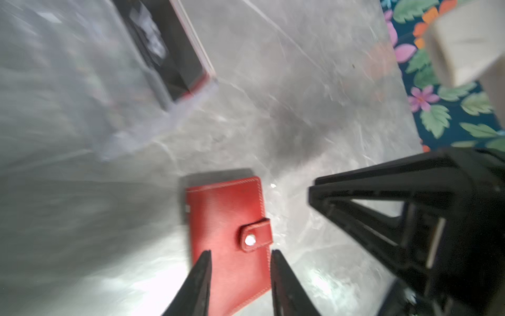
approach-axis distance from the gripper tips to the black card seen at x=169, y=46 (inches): 2.9
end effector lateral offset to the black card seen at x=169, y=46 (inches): 1.9 to the left
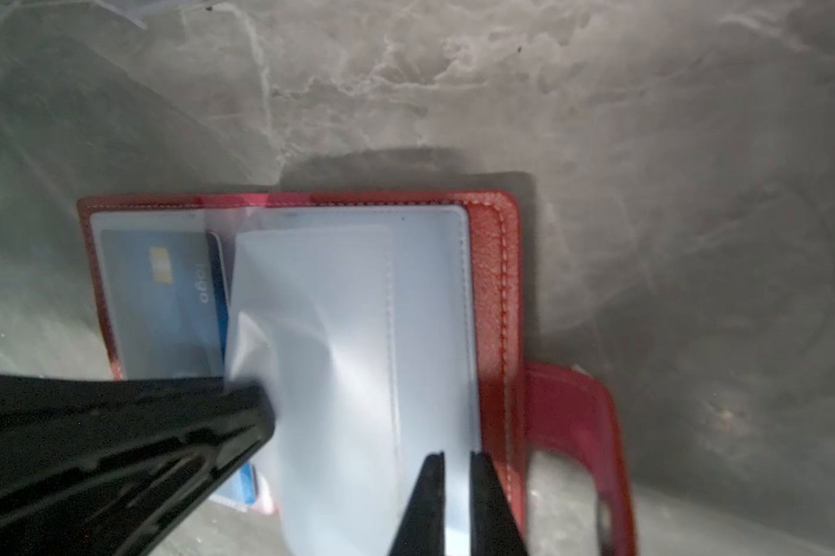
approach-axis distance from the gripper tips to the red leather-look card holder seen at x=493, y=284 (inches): 0.8
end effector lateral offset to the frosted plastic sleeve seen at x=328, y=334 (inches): 1.3 to the left
